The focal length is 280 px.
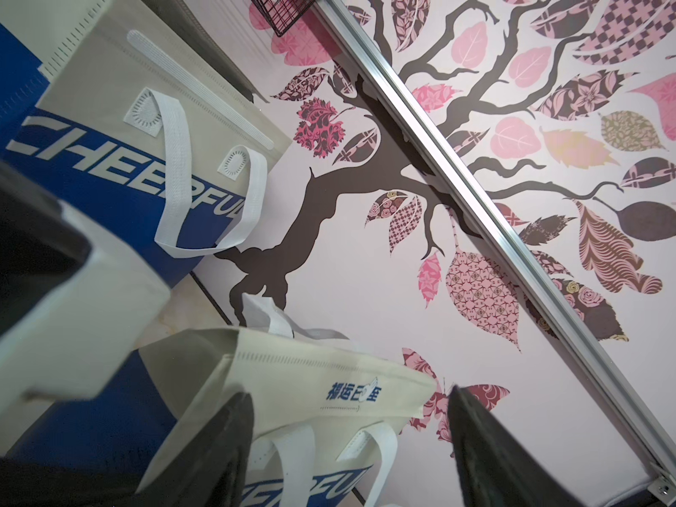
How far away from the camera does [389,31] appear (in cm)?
40.1

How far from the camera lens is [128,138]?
8.72 inches

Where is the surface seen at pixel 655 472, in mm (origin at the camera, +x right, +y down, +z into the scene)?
(484, 311, 423)

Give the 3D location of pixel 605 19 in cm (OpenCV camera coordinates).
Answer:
(34.9, -28.4, 34.5)

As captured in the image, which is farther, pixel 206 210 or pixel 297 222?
pixel 297 222

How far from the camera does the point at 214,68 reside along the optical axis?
248 millimetres

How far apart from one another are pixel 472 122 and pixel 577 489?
56.9 centimetres

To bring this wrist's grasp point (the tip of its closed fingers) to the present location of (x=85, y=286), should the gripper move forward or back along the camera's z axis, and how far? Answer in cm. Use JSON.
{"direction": "back", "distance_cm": 3.8}

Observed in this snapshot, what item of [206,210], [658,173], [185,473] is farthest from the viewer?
[658,173]

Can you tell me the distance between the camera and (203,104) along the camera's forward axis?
0.25 m

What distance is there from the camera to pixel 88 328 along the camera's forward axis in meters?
0.06

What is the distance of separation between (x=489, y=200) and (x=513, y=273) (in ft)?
0.37

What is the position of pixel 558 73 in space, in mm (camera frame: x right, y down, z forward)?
(301, -228, 365)

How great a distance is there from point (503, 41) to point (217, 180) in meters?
0.41

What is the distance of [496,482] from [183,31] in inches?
12.35

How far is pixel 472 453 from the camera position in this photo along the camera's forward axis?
0.08m

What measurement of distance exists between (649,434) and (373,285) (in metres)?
0.45

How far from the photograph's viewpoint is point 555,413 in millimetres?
447

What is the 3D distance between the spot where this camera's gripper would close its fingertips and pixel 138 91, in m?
0.25

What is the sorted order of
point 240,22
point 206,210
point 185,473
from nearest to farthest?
point 185,473 → point 206,210 → point 240,22

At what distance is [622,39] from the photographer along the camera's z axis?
0.34 meters

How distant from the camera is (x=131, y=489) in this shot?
102mm

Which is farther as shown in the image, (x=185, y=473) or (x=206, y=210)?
(x=206, y=210)

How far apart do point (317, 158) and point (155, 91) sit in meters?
0.27

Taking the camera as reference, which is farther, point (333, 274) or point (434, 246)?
point (333, 274)

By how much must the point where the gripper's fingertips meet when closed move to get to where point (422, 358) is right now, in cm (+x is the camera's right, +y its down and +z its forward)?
(13.7, 11.5, 37.9)

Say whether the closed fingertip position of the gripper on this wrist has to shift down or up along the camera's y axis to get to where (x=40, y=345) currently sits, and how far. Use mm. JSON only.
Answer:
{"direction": "up", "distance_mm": 31}
